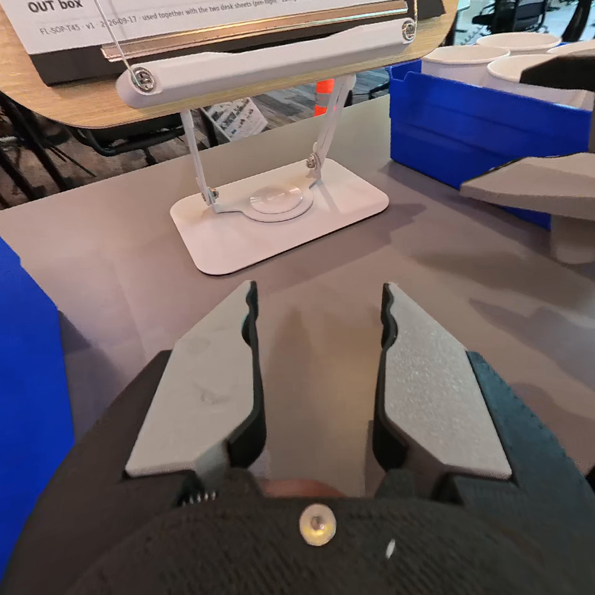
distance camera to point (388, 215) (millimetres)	334
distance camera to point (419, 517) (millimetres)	47
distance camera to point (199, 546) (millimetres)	47
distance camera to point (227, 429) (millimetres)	69
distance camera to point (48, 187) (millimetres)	2352
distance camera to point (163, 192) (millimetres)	428
